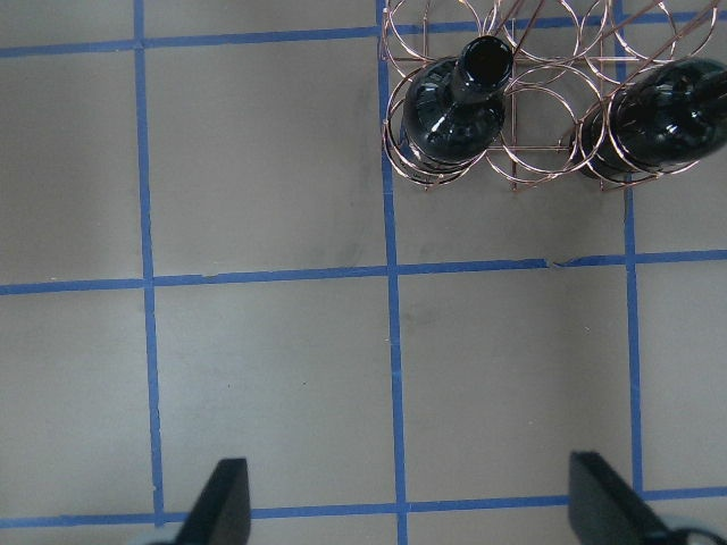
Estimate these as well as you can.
**Question:** Is it an upward or downward move in the gripper's image to point at the bottle located at 452,118?
**Answer:** up

**Question:** Give the lateral move that would center the gripper on the bottle located at 452,118. (Unit: cm)
**Answer:** right 4.3 centimetres

**Question:** how much further forward from the jaw tips to the bottle located at 452,118
(Unit: cm)
**Answer:** 19.0 centimetres

